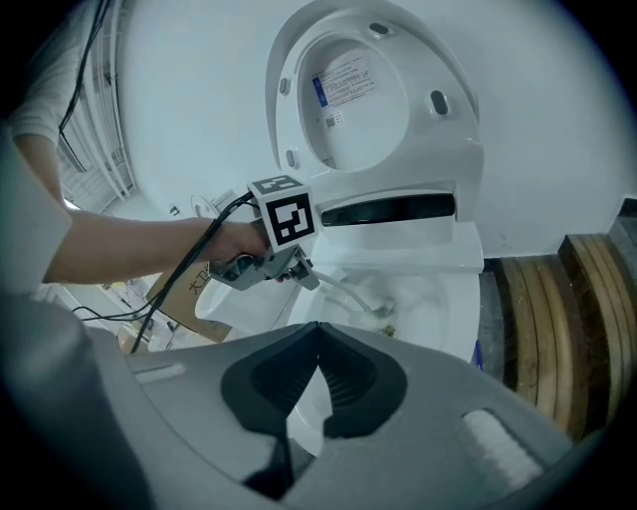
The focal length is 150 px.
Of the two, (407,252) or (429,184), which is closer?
(429,184)

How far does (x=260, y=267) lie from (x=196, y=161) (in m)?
1.004

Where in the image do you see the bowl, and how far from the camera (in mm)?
(428, 306), 307 mm

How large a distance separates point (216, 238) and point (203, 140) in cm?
81.9

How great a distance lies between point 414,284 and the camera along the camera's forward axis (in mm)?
356

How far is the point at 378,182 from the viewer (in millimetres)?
246

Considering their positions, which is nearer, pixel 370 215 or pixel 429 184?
pixel 429 184

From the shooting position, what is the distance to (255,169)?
58.6 centimetres

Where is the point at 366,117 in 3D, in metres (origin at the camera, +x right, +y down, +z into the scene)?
(0.099, -0.276, 0.242)

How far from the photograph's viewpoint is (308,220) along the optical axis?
0.180 m

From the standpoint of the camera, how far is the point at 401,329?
0.383 metres

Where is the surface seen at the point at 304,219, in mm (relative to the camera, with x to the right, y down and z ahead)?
(-17, -38, 177)

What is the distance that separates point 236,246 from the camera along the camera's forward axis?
17.4cm

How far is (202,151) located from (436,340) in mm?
1192

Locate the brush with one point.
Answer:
(360,300)

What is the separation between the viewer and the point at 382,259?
0.312m

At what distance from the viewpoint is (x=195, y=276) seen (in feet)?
2.614

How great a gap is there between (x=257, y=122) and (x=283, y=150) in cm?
27.4
